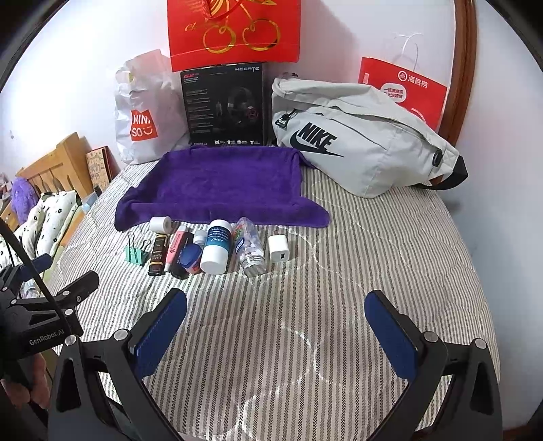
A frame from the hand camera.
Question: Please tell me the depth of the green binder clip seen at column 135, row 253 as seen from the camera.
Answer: Along the camera's viewing axis, the green binder clip seen at column 135, row 253 is 28.0 cm out.

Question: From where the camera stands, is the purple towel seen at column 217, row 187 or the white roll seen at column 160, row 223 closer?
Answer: Of the purple towel seen at column 217, row 187 and the white roll seen at column 160, row 223, the one in front from the camera's view is the white roll.

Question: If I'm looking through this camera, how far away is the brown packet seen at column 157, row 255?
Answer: The brown packet seen at column 157, row 255 appears at a camera distance of 28.5 cm.

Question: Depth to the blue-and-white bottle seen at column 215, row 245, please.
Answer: The camera is separated from the blue-and-white bottle seen at column 215, row 245 by 27.0 cm.

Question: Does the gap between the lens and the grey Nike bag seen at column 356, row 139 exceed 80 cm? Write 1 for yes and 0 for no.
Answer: 0

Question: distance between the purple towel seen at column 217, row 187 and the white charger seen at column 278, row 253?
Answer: The Euclidean distance from the purple towel seen at column 217, row 187 to the white charger seen at column 278, row 253 measures 21.0 cm.

